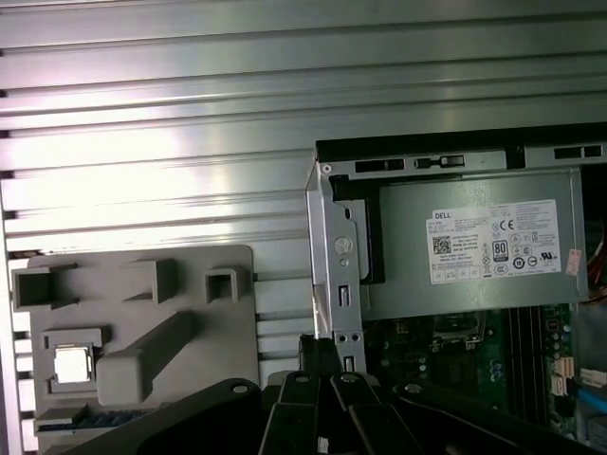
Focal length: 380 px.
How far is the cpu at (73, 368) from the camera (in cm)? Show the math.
Physical span ≈ 3.5 cm
Edge pixels: (73, 346), (73, 383)
Span in pixels = 383 - 346 = 37 px
Depth = focal length · physical span / span in pixels = 380 · 3.5 / 37 = 35.9 cm
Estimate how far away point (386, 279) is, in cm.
21.5
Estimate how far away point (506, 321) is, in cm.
35.9
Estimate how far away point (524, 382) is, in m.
0.359
